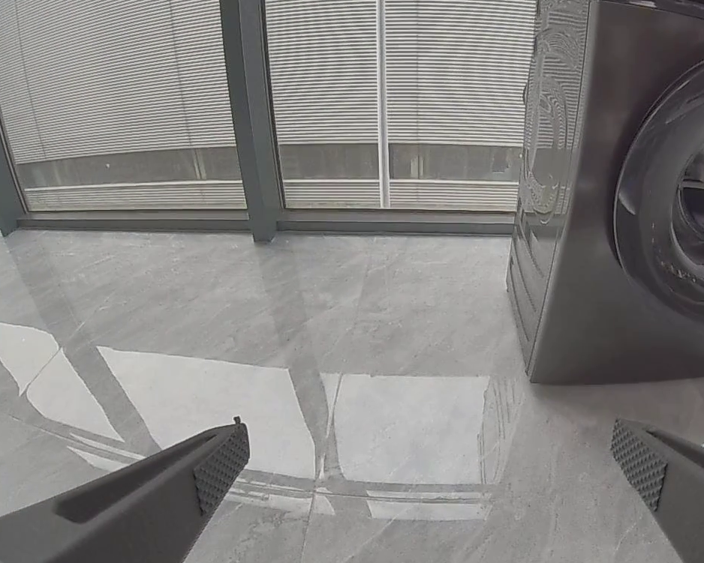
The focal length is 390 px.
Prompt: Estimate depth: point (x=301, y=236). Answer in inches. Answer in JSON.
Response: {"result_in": 54.8}

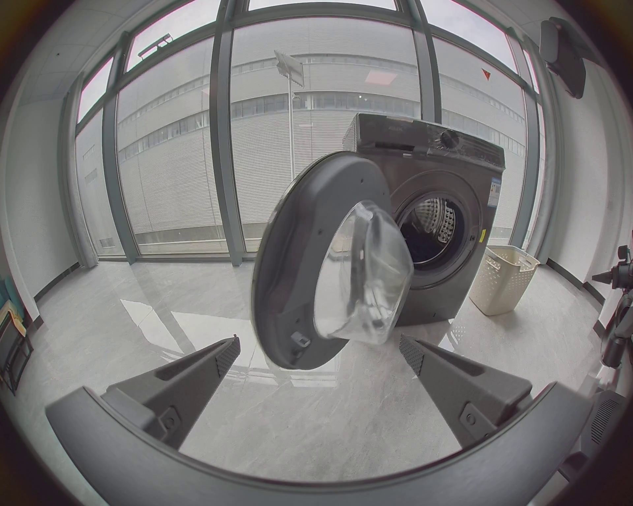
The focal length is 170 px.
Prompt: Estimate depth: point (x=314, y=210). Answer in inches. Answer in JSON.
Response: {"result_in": 7.3}

